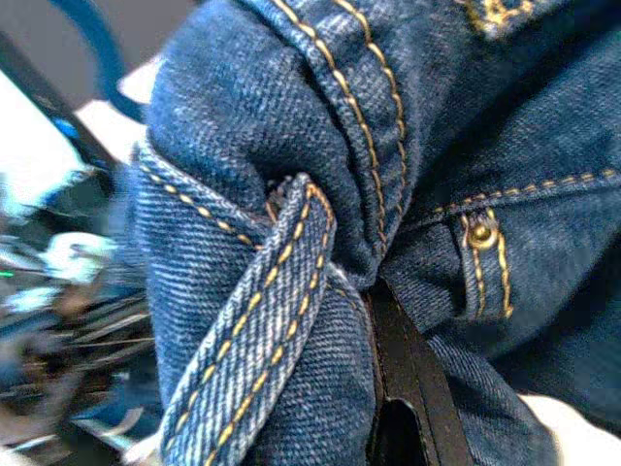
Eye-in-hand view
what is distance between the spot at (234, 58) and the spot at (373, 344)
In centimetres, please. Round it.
6 centimeters
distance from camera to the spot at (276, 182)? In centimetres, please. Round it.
7 centimeters
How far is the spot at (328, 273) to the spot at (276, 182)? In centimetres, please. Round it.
2 centimeters
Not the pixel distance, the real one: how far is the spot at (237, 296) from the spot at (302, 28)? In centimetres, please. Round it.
5 centimeters
